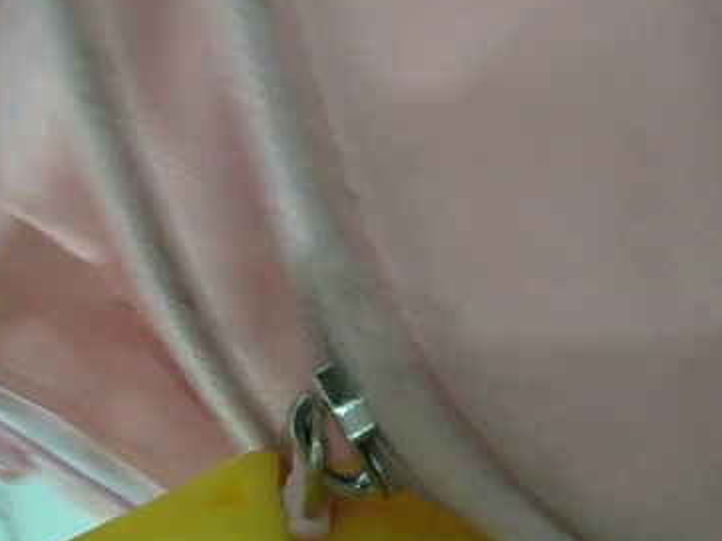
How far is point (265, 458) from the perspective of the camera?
92 millimetres

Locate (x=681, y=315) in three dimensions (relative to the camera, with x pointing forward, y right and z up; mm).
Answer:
(89, 35, -5)

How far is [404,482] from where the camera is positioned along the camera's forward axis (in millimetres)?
85

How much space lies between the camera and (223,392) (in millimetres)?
107

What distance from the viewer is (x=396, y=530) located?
0.076 m

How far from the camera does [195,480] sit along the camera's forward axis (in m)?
0.086

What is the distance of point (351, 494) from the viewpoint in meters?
0.084

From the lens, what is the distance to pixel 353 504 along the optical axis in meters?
0.082

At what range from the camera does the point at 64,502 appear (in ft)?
0.645

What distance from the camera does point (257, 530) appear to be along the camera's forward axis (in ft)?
0.246
